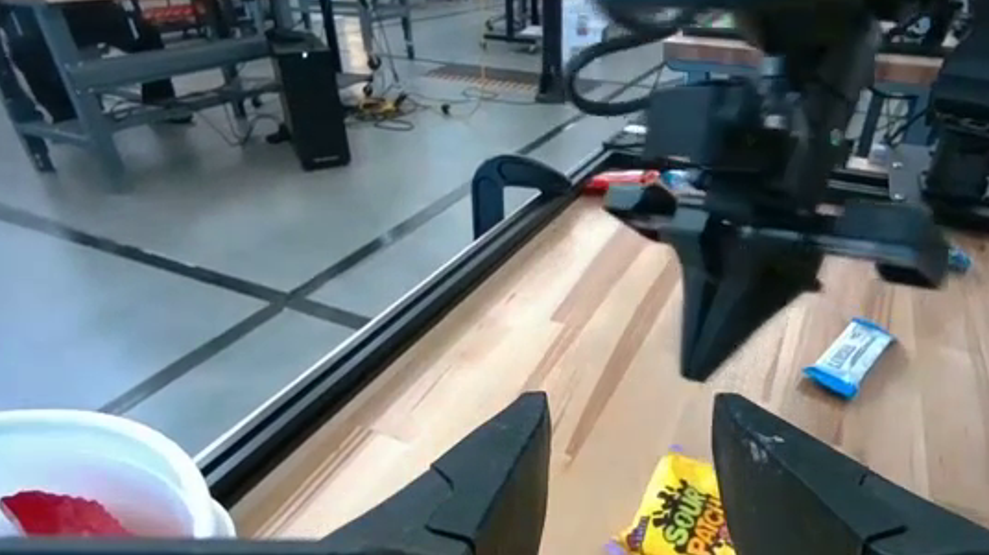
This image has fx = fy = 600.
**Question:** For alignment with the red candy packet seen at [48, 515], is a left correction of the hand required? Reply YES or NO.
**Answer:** YES

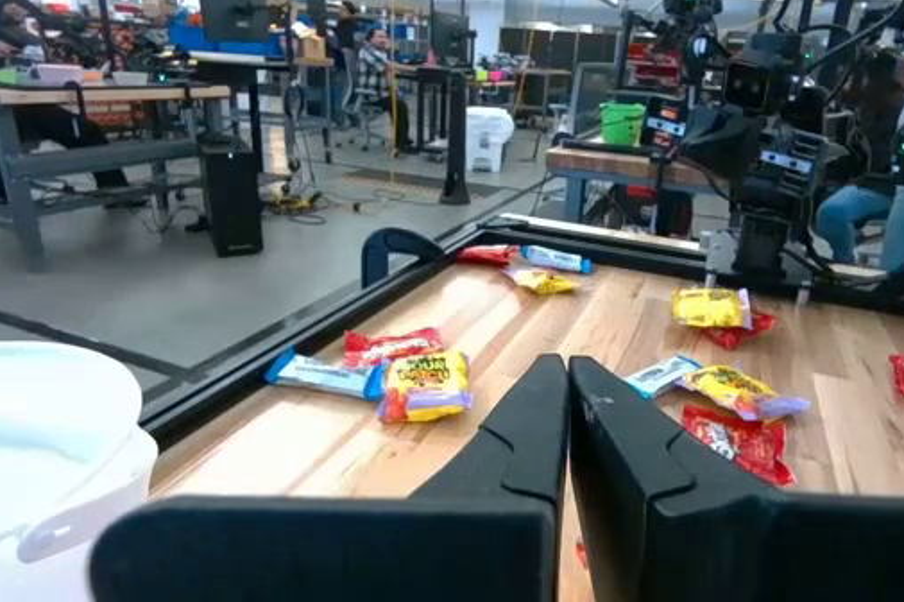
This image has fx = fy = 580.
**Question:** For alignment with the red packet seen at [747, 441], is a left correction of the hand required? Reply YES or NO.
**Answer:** NO

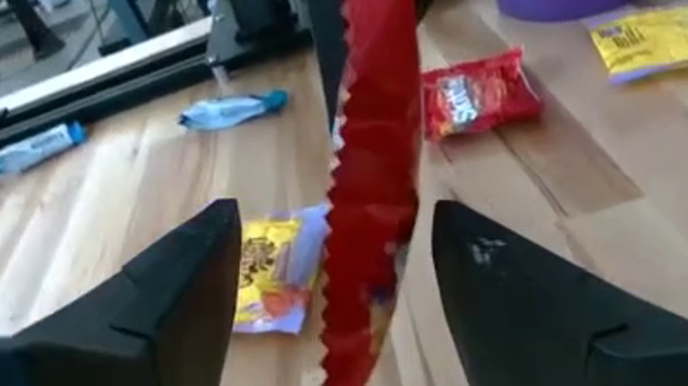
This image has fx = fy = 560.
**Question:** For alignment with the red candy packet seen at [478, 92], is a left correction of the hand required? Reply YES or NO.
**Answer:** NO

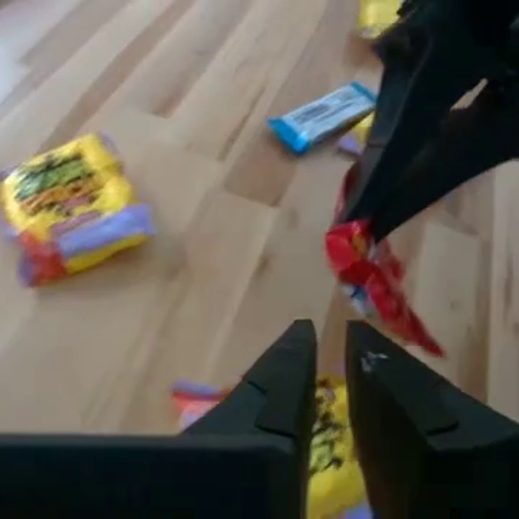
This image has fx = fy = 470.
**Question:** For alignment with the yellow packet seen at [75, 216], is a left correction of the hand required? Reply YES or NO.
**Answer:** YES

